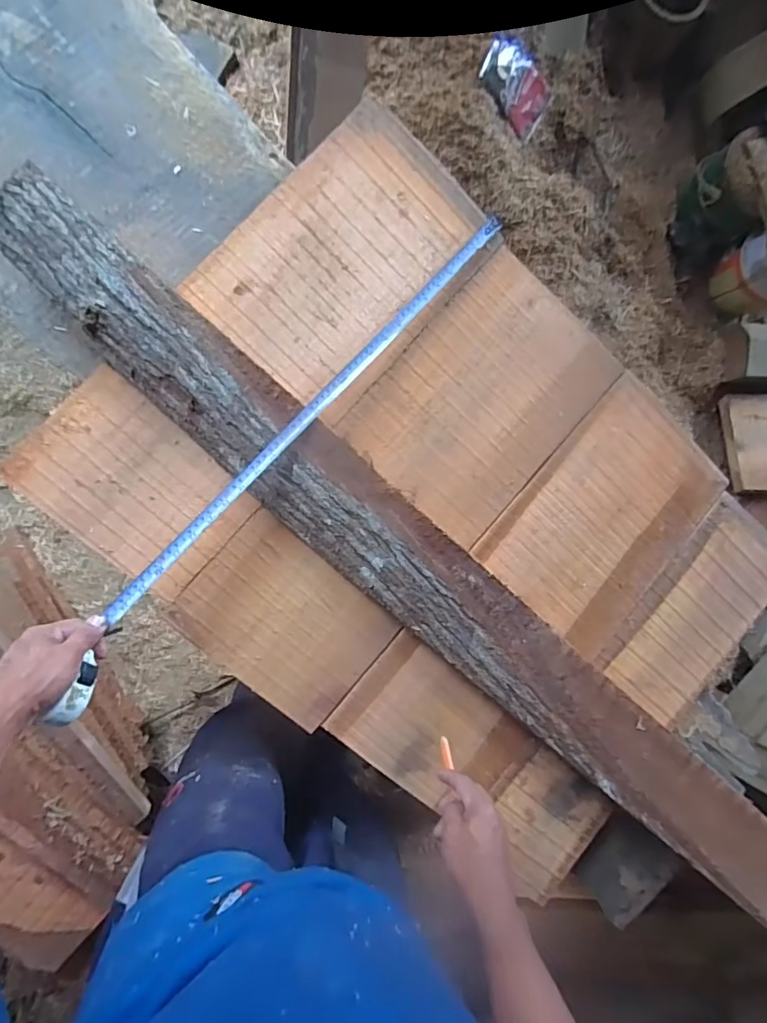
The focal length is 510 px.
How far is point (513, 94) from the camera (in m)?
0.954
